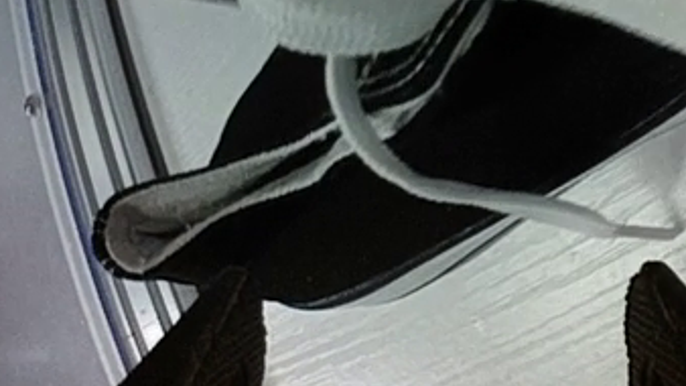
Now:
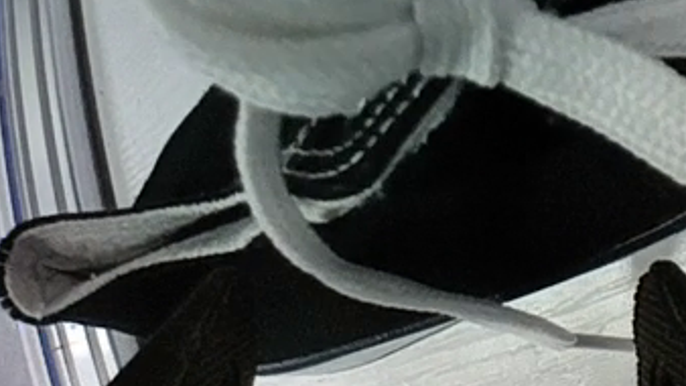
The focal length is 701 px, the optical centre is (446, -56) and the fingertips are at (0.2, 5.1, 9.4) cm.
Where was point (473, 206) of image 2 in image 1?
[506, 112]
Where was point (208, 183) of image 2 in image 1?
[275, 134]
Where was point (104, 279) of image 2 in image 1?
[196, 230]
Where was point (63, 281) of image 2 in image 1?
[154, 242]
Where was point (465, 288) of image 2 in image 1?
[517, 186]
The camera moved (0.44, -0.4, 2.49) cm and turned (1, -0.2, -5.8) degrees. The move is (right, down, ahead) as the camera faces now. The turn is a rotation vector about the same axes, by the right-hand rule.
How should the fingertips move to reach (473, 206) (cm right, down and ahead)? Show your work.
Match in image 1: (506, 112)
Lens distortion: too large to triangulate
Depth by eye: about 9.4 cm
Right of the camera: about 0.4 cm
Down from the camera: about 3.7 cm
Offset = (right, down, depth) - fingertips = (0.4, 3.7, 9.4) - (0.2, 5.1, 9.4) = (0.2, -1.4, 0.0) cm
Is that point where the fingertips would close? maybe
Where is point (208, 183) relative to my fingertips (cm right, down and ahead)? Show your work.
Match in image 1: (275, 134)
Lens distortion: too large to triangulate
Depth by eye: about 11.6 cm
Right of the camera: about -4.3 cm
Down from the camera: about 4.3 cm
Offset = (right, down, depth) - fingertips = (-4.3, 4.3, 11.6) - (0.2, 5.1, 9.4) = (-4.5, -0.8, 2.2) cm
Is that point where the fingertips would close? no
